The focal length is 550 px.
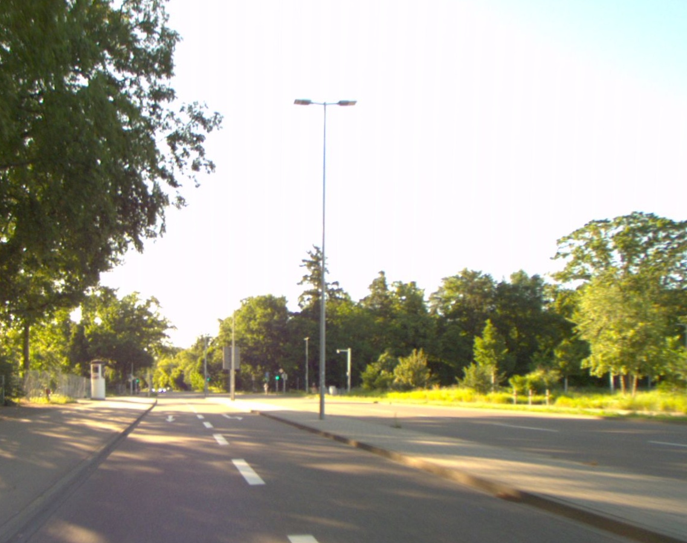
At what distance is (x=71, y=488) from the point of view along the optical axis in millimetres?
7783

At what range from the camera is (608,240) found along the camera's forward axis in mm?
86558

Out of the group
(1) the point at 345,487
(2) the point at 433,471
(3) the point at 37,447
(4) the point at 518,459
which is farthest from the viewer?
(3) the point at 37,447

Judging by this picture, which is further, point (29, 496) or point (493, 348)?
point (493, 348)

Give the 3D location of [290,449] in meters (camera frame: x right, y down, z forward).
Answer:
(-1.28, 4.26, 13.12)

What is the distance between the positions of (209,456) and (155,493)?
395cm

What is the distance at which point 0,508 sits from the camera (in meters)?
5.84

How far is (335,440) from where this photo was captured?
1485 cm

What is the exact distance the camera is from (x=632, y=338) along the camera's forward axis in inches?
1260

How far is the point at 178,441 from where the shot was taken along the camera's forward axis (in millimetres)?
15273

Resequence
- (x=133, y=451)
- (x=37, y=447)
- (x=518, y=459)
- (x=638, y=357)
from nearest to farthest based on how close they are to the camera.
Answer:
(x=518, y=459) < (x=37, y=447) < (x=133, y=451) < (x=638, y=357)

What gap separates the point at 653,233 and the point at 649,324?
58817 millimetres

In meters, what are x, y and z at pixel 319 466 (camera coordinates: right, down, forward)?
(-0.46, 3.70, 10.42)

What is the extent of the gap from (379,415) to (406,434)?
9.57 meters

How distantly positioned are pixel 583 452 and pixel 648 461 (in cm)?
132

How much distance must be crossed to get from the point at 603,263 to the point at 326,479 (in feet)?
281

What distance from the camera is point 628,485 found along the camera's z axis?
8.39m

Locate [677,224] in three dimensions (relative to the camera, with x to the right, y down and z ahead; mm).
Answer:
(37890, -4131, 84455)

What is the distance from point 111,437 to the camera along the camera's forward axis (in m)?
15.0

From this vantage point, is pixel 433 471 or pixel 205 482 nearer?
pixel 205 482

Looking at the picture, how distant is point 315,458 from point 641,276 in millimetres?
81311

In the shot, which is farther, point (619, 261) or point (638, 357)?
point (619, 261)

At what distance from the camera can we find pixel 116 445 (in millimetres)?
14030
